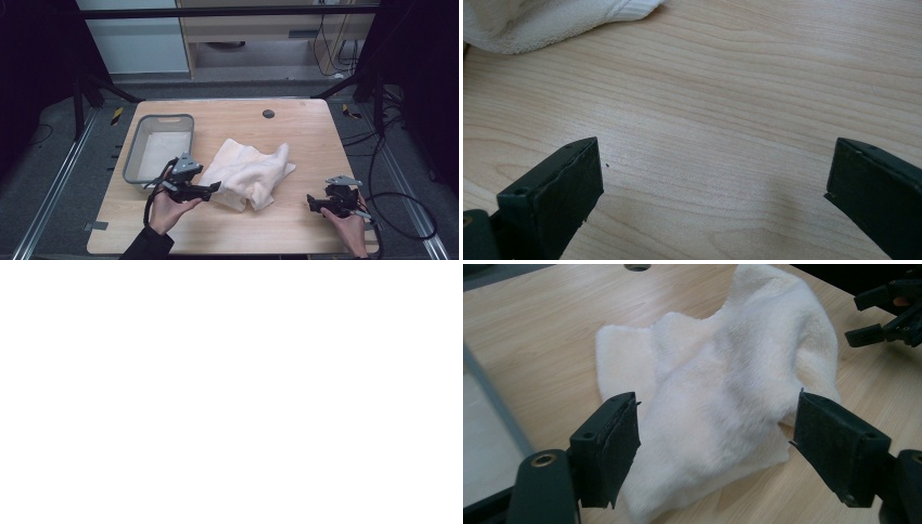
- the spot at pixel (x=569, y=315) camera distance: 0.342 m.
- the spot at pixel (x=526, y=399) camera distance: 0.257 m.
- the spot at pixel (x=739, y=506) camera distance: 0.211 m.
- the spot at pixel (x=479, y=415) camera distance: 0.242 m.
